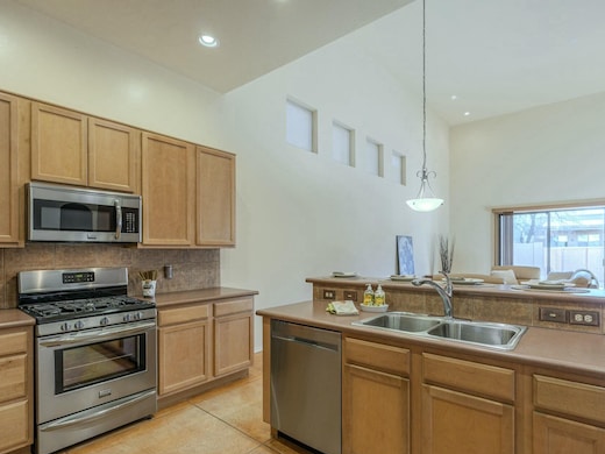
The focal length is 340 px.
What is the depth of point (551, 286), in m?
2.096
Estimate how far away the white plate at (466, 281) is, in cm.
240.6
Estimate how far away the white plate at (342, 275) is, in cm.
309.6
